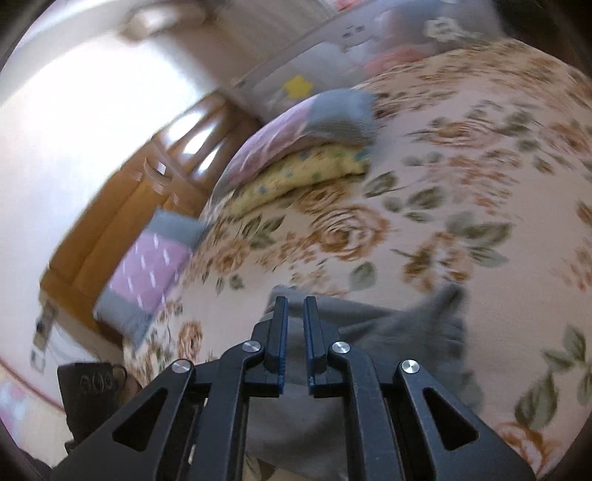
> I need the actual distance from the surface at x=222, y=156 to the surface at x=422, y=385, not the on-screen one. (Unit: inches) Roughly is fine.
Estimated: 60 inches.
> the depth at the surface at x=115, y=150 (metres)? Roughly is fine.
Depth: 0.89 metres.
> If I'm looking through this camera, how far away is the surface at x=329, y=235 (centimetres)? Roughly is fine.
Roughly 43 centimetres.
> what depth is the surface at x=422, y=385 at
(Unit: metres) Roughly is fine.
I'd estimate 0.05 metres.
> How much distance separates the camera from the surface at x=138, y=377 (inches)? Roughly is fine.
It's about 21 inches away.
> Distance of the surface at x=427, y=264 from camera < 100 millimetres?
no
